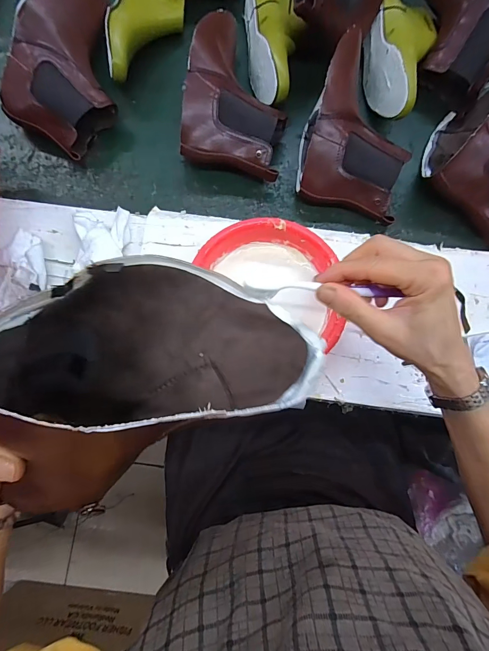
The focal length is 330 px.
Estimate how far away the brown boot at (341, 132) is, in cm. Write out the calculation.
Endpoints: (358, 27), (313, 203)
Actual size ≈ 27.4 cm
Size in pixels = √((358 - 313)² + (203 - 27)²) = 182 px
Distance from the camera = focal length · actual size / size in pixels = 330 · 27.4 / 182 = 49.7 cm
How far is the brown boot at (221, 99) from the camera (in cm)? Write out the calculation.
Endpoints: (225, 9), (202, 165)
Actual size ≈ 24.2 cm
Size in pixels = √((225 - 202)² + (165 - 9)²) = 158 px
Distance from the camera = focal length · actual size / size in pixels = 330 · 24.2 / 158 = 50.5 cm
